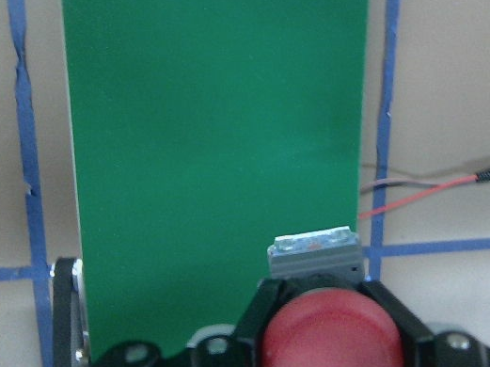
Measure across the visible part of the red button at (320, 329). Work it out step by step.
True size ≈ 3.8 cm
Opposite edges: (266, 329), (398, 329)
Apparent size = 398 − 266 = 132 px
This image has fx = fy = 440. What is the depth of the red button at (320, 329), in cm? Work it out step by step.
Distance from the camera = focal length × true size / apparent size = 440 × 3.8 / 132 = 12.7 cm
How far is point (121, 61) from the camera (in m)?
0.21
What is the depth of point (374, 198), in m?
0.32
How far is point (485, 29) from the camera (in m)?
0.31
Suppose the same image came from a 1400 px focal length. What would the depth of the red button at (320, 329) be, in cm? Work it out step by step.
Distance from the camera = focal length × true size / apparent size = 1400 × 3.8 / 132 = 40.3 cm
